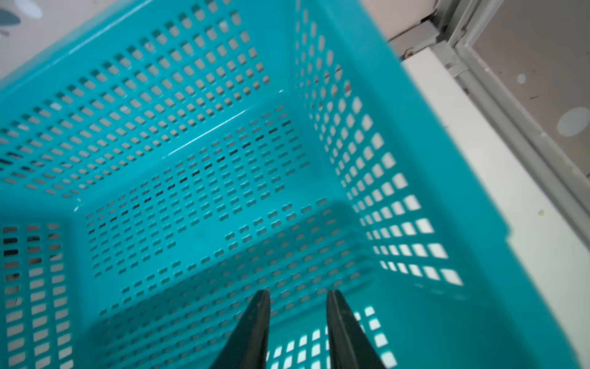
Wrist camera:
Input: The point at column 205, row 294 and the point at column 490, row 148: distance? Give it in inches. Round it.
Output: around 11 in
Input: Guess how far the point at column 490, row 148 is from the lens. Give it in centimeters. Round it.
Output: around 17 cm
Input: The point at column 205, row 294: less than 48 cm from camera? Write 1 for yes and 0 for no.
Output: 1
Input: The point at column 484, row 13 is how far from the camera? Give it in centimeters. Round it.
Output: around 19 cm
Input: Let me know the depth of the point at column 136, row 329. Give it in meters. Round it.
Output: around 0.20 m
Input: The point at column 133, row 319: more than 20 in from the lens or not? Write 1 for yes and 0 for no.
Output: 0
